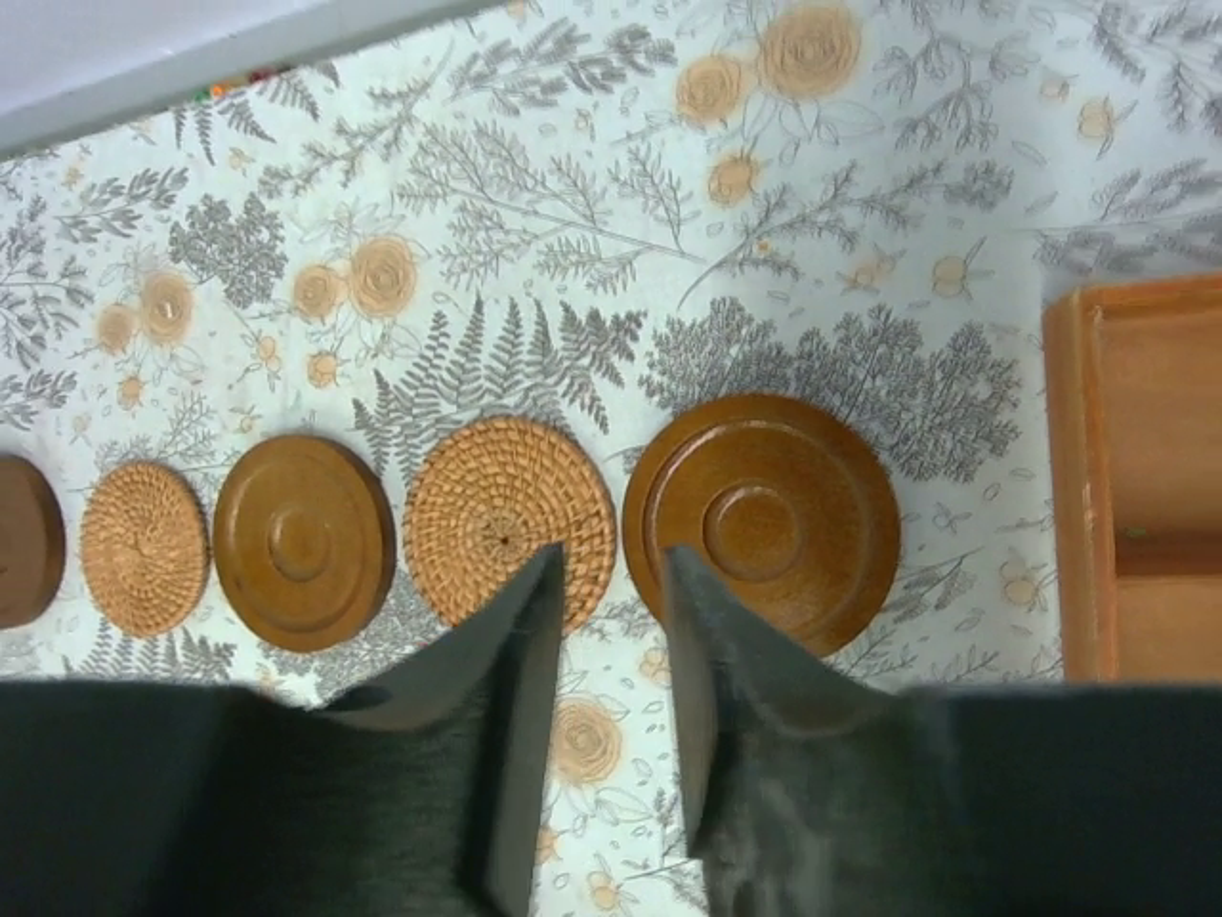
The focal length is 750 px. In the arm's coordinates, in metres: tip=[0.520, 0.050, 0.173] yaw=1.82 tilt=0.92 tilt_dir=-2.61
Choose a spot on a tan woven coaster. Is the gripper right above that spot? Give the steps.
Tan woven coaster: pixel (506, 488)
Where the gripper would land: (755, 514)
Error right in the image: about -0.112 m
Error up in the image: about 0.009 m
Image right, in the arm's axes = (cos(yaw), sin(yaw)) = (cos(1.82), sin(1.82)) = (-0.247, 0.969)
Image up, in the arm's axes = (-sin(yaw), cos(yaw)) = (-0.969, -0.247)
Move = error right * image right + error up * image up = -0.112 * (-0.247, 0.969) + 0.009 * (-0.969, -0.247) = (0.019, -0.111) m
Target = tip + move = (0.520, 0.050) + (0.019, -0.111) = (0.539, -0.061) m
Distance to move = sqrt(0.019^2 + (-0.111)^2) = 0.113 m
Lined up (within 0.02 m)? 0.113 >= 0.02, so no
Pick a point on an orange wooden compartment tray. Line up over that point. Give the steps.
Orange wooden compartment tray: pixel (1131, 352)
Where the gripper would land: (755, 514)
Error right in the image: about 0.128 m
Error up in the image: about 0.057 m
Image right, in the arm's axes = (cos(yaw), sin(yaw)) = (cos(1.82), sin(1.82)) = (-0.247, 0.969)
Image up, in the arm's axes = (-sin(yaw), cos(yaw)) = (-0.969, -0.247)
Move = error right * image right + error up * image up = 0.128 * (-0.247, 0.969) + 0.057 * (-0.969, -0.247) = (-0.087, 0.110) m
Target = tip + move = (0.520, 0.050) + (-0.087, 0.110) = (0.433, 0.160) m
Distance to move = sqrt((-0.087)^2 + 0.110^2) = 0.140 m
Already lined up (within 0.02 m)? 0.140 >= 0.02, so no
